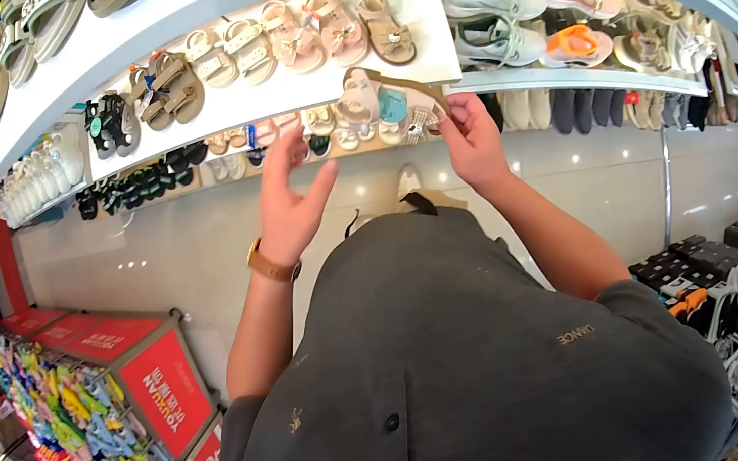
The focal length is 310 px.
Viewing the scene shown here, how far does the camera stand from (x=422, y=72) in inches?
20.37

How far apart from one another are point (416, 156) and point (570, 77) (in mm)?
892

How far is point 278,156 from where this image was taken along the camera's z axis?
344mm

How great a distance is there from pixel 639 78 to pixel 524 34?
495mm

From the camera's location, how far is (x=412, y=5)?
485 mm

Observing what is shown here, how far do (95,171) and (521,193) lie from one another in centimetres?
100.4

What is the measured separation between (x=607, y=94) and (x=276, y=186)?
1373mm

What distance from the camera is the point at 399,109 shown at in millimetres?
398

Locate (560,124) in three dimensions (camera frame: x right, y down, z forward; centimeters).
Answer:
(76.0, -41.1, 100.6)

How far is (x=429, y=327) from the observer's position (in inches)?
8.87

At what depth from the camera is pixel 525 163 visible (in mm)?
1290

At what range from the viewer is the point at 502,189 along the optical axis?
0.38 metres

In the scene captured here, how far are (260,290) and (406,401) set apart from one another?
230 mm

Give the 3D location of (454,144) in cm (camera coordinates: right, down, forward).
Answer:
(11.0, -10.8, 37.5)

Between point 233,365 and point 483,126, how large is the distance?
444 mm

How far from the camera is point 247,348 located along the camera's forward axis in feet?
1.14

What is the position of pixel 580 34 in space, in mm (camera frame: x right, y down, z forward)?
(546, -490, 532)

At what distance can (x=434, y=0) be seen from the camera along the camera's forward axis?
0.48 metres
